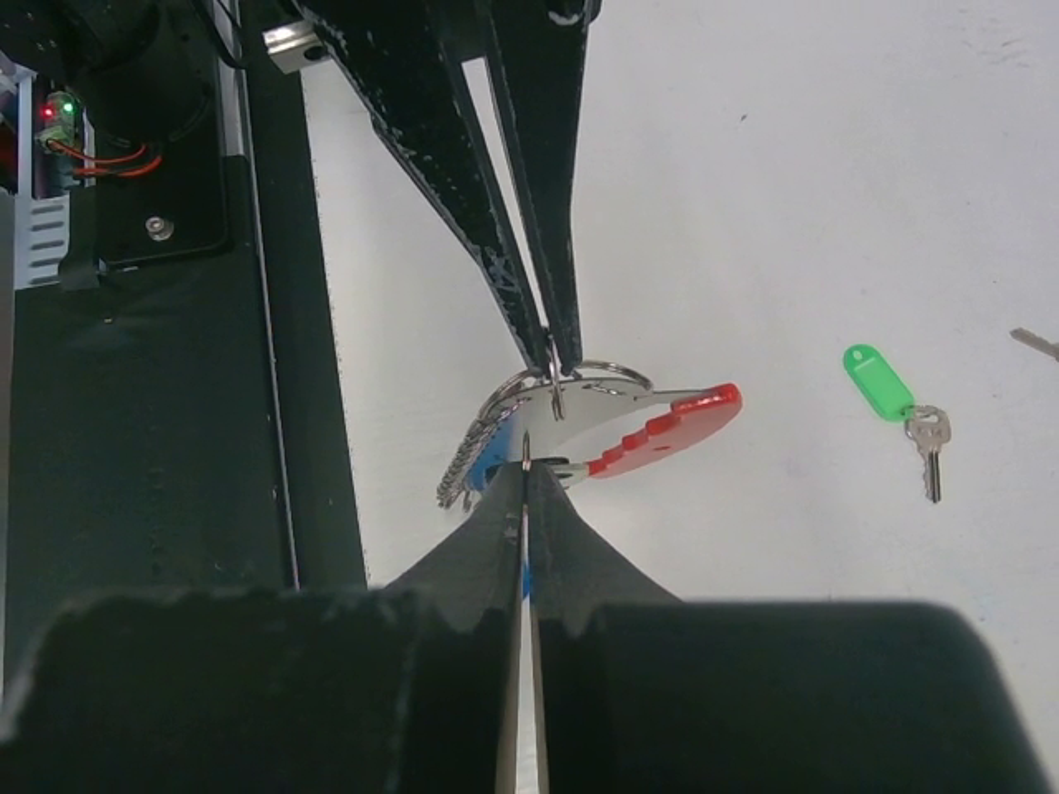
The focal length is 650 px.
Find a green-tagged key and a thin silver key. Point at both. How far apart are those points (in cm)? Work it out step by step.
Green-tagged key: at (884, 389), depth ~ 35.3 cm
Thin silver key: at (929, 429), depth ~ 35.1 cm
Offset in the image plane ~ 3.2 cm
Depth offset = 35.3 - 35.1 = 0.2 cm
Total distance = sqrt(offset in the image plane**2 + depth offset**2) = sqrt(3.2**2 + 0.2**2) = 3.2 cm
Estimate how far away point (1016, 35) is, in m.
0.440
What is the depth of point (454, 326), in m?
0.356
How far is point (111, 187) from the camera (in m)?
0.360
